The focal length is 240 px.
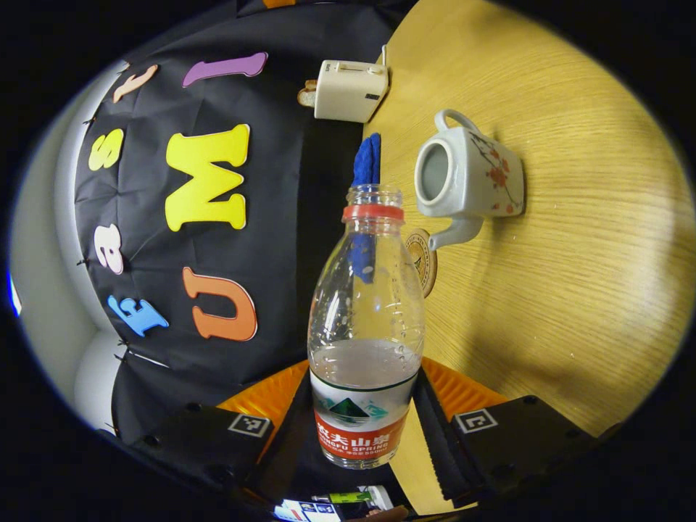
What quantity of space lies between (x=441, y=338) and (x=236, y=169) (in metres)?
0.668

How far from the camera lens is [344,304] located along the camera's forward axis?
0.302ft

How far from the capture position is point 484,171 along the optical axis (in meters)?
0.115

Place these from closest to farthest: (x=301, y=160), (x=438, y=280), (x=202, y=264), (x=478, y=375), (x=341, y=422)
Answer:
(x=341, y=422) → (x=478, y=375) → (x=438, y=280) → (x=301, y=160) → (x=202, y=264)

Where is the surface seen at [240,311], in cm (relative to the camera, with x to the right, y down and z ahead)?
(-36.1, 18.8, 69.1)

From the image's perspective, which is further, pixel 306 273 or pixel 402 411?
pixel 306 273

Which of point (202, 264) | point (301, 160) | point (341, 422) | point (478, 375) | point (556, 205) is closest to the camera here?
point (341, 422)

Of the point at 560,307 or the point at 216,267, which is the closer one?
the point at 560,307

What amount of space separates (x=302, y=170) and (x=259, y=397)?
2.010 feet

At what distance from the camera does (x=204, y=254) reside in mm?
640

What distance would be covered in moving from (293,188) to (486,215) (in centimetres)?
55.4

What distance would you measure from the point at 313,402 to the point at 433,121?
39.9cm

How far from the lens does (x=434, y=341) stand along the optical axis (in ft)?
0.903

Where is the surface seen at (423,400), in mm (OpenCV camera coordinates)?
(35, 77, 87)

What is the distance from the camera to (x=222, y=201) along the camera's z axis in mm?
584

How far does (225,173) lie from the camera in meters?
0.553

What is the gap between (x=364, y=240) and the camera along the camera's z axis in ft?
0.313

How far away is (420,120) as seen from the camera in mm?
313

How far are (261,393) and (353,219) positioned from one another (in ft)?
0.340

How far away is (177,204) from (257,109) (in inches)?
15.81

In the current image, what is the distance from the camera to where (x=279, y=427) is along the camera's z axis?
62 mm

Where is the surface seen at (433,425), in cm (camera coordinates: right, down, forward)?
(3.3, 7.7, 6.6)

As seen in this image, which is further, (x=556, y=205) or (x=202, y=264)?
(x=202, y=264)
